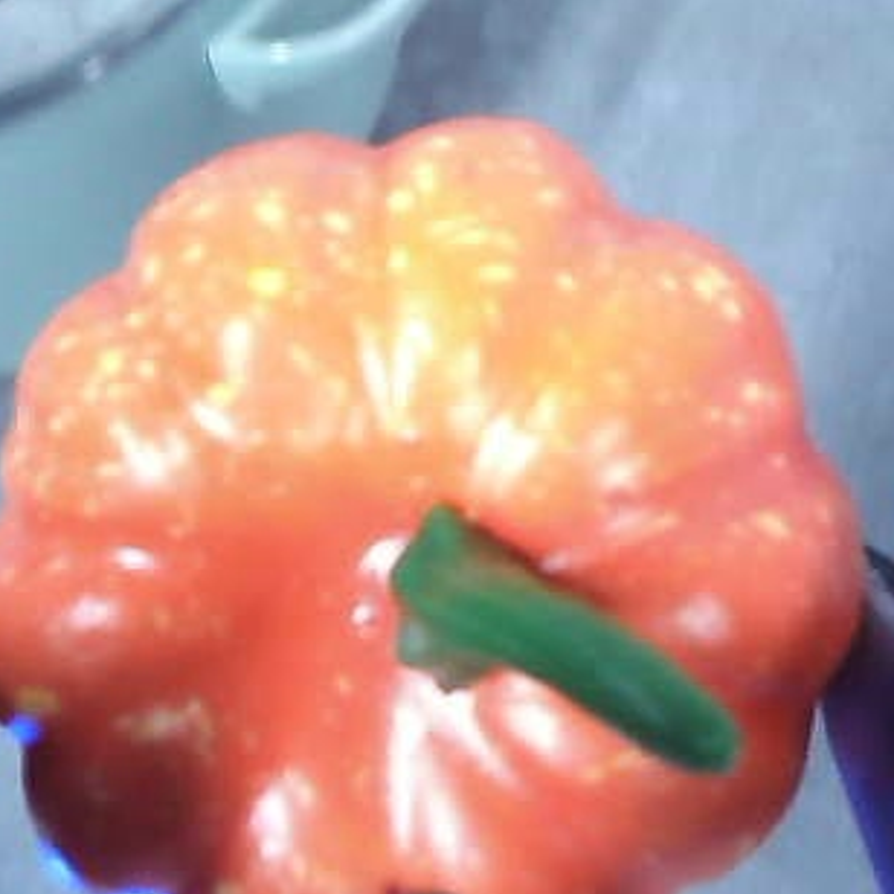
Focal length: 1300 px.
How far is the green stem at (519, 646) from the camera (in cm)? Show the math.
True size ~ 2.4 cm
Opposite edges: (396, 564), (710, 774)
Size in the image = sqrt((710 - 396)**2 + (774 - 564)**2) = 378 px
Depth = focal length * true size / size in the image = 1300 * 2.4 / 378 = 8.3 cm
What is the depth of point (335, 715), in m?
0.090
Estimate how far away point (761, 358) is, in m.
0.101
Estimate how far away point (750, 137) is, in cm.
42.3
